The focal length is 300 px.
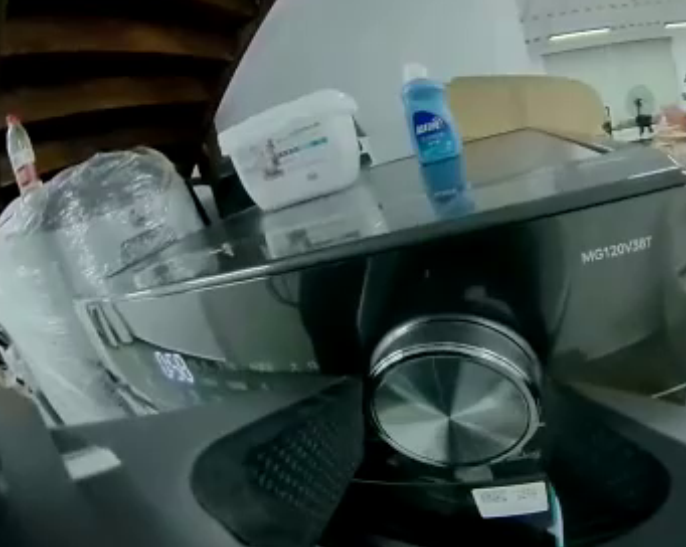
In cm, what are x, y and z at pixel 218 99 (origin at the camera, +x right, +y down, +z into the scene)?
(-81.1, -100.1, 171.9)

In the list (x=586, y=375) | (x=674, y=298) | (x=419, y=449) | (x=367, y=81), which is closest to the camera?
(x=674, y=298)

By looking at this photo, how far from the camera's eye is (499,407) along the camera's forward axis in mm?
87

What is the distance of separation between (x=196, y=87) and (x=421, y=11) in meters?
1.30

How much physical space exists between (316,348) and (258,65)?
6.236 feet

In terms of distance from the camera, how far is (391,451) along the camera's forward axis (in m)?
0.14

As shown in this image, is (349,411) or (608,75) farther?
(608,75)

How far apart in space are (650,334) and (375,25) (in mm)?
1659

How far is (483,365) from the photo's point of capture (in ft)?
0.28

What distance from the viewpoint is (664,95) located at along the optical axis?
8.308 feet

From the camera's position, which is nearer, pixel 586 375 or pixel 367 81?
pixel 586 375

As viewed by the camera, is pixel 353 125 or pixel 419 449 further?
pixel 353 125

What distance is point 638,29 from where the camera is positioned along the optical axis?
2.20m

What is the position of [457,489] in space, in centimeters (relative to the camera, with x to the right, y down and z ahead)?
(5.2, 11.8, 13.9)

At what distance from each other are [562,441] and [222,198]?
57.40 inches

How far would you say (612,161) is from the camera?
0.284 feet

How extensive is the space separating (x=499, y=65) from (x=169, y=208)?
1446 mm

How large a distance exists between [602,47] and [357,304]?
19.415 feet

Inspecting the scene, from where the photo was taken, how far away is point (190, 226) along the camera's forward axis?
850 millimetres

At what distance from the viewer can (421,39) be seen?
45.53 inches

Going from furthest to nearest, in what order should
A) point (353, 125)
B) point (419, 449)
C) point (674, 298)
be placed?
point (353, 125)
point (419, 449)
point (674, 298)

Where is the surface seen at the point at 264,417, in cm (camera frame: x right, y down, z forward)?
(-2.0, 3.4, 7.3)

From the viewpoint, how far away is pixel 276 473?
7.1cm
